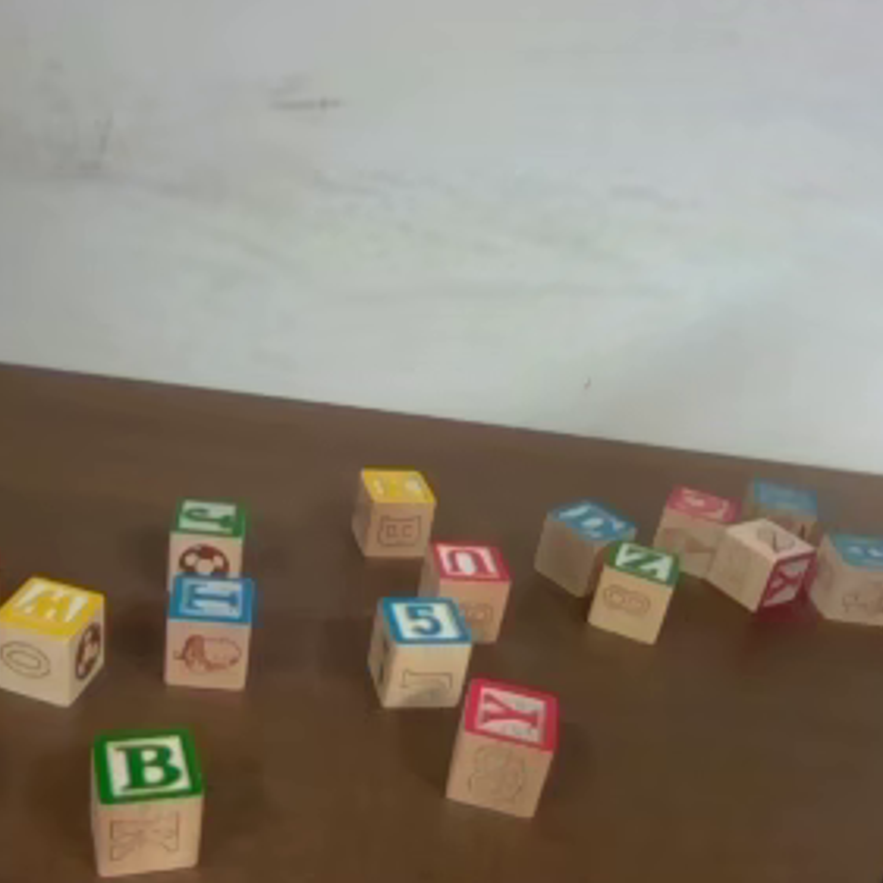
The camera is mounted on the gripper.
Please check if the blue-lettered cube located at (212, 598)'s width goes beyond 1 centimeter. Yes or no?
Yes.
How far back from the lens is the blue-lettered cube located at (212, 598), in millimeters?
374
